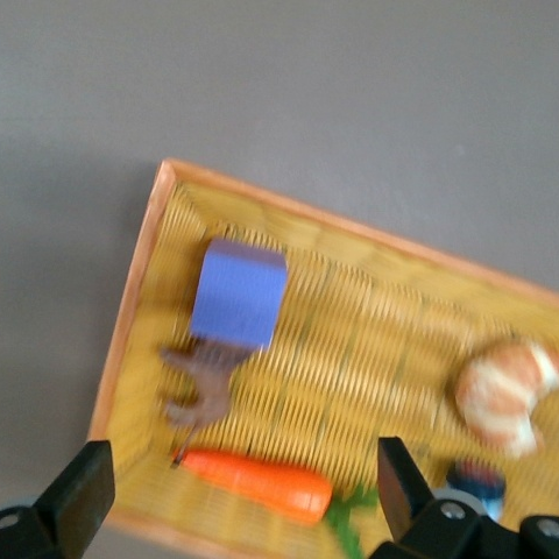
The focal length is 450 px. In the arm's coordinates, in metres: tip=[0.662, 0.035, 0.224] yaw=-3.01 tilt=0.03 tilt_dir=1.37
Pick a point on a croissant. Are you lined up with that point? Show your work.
Croissant: at (500, 387)
Where the gripper would land: (261, 331)
Offset right in the image ≈ 0.188 m
Offset up in the image ≈ -0.055 m
Image right, in the arm's axes = (cos(yaw), sin(yaw)) = (cos(-3.01), sin(-3.01)) = (-0.991, -0.131)
Image up, in the arm's axes = (-sin(yaw), cos(yaw)) = (0.131, -0.991)
Move = offset right * image right + offset up * image up = 0.188 * (-0.991, -0.131) + (-0.055) * (0.131, -0.991) = (-0.194, 0.030) m
Target = tip + move = (0.662, 0.035) + (-0.194, 0.030) = (0.468, 0.065) m
Length of the move = sqrt((-0.194)^2 + 0.030^2) = 0.196 m
Lined up (within 0.02 m)? 0.196 >= 0.02, so no
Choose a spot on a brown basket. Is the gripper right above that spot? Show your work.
Brown basket: at (386, 313)
Where the gripper would land: (261, 331)
Offset right in the image ≈ 0.105 m
Offset up in the image ≈ -0.003 m
Image right, in the arm's axes = (cos(yaw), sin(yaw)) = (cos(-3.01), sin(-3.01)) = (-0.991, -0.131)
Image up, in the arm's axes = (-sin(yaw), cos(yaw)) = (0.131, -0.991)
Move = offset right * image right + offset up * image up = 0.105 * (-0.991, -0.131) + (-0.003) * (0.131, -0.991) = (-0.104, -0.011) m
Target = tip + move = (0.662, 0.035) + (-0.104, -0.011) = (0.558, 0.024) m
Length of the move = sqrt((-0.104)^2 + (-0.011)^2) = 0.105 m
Lined up (within 0.02 m)? 0.105 >= 0.02, so no
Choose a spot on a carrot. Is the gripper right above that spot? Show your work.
Carrot: at (290, 489)
Where the gripper would land: (261, 331)
Offset right in the image ≈ 0.021 m
Offset up in the image ≈ -0.149 m
Image right, in the arm's axes = (cos(yaw), sin(yaw)) = (cos(-3.01), sin(-3.01)) = (-0.991, -0.131)
Image up, in the arm's axes = (-sin(yaw), cos(yaw)) = (0.131, -0.991)
Move = offset right * image right + offset up * image up = 0.021 * (-0.991, -0.131) + (-0.149) * (0.131, -0.991) = (-0.040, 0.145) m
Target = tip + move = (0.662, 0.035) + (-0.040, 0.145) = (0.622, 0.180) m
Length of the move = sqrt((-0.040)^2 + 0.145^2) = 0.150 m
Lined up (within 0.02 m)? 0.150 >= 0.02, so no
